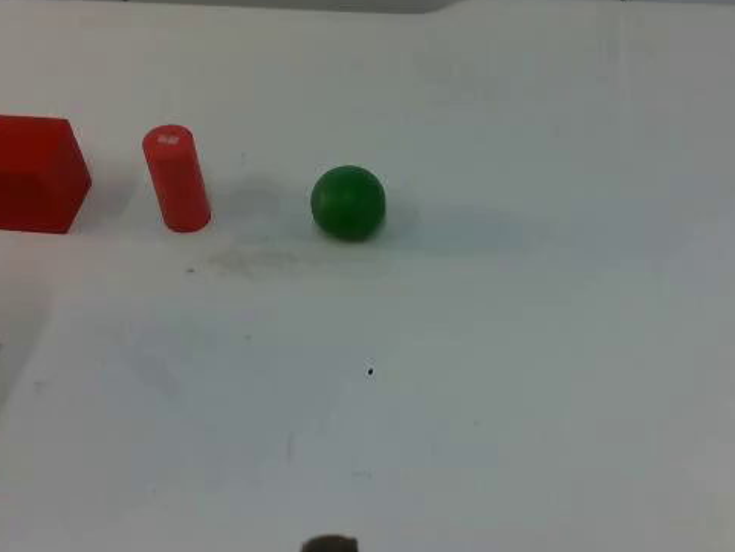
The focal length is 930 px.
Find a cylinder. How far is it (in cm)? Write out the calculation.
Location: (167, 146)
Opposite edges: (163, 125), (190, 231)
Span in the image = √((190 − 163)² + (231 − 125)²) = 109 px
Actual span ≈ 6.4 cm
Depth = focal length × actual span ÷ span in the image = 930 × 6.4 ÷ 109 = 54.6 cm
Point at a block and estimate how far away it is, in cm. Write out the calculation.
Location: (25, 168)
Opposite edges: (22, 229), (30, 116)
Span in the image = √((30 − 22)² + (229 − 116)²) = 113 px
Actual span ≈ 6.7 cm
Depth = focal length × actual span ÷ span in the image = 930 × 6.7 ÷ 113 = 55.1 cm
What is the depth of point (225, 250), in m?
0.556
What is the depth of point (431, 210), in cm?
57.6
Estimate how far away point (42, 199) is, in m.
0.545
